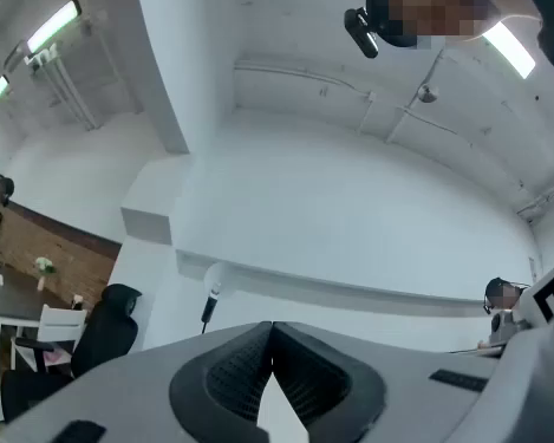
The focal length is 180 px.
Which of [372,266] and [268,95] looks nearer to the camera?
[372,266]

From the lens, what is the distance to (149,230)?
3.242 ft

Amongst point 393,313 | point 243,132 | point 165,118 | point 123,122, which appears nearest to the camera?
point 165,118

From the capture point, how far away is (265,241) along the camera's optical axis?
1.099m

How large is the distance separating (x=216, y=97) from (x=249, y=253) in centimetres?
132.0

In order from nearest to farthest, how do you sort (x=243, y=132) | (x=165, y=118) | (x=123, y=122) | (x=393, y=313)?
1. (x=165, y=118)
2. (x=393, y=313)
3. (x=243, y=132)
4. (x=123, y=122)

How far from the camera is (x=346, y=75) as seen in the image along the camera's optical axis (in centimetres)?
127.9

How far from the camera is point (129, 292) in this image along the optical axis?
30.24 inches

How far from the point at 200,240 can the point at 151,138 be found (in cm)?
141.3

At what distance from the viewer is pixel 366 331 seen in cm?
102.1

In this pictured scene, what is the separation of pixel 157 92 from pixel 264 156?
88.4 cm

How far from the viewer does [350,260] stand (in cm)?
108.4

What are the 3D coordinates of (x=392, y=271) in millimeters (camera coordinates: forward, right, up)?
(1071, 791, -327)

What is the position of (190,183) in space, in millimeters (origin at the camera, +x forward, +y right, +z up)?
(1120, -576, 261)

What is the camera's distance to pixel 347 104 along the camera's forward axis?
1511mm

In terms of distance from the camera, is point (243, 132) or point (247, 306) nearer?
point (247, 306)

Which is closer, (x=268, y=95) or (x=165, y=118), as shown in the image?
(x=165, y=118)

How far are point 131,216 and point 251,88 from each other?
158.0cm

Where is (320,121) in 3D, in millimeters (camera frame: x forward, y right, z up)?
(1739, 460, 1060)

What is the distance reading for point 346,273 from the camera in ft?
3.423

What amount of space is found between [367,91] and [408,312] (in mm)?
1888

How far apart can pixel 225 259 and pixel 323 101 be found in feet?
5.482

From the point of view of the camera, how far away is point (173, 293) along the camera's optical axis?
3.374ft
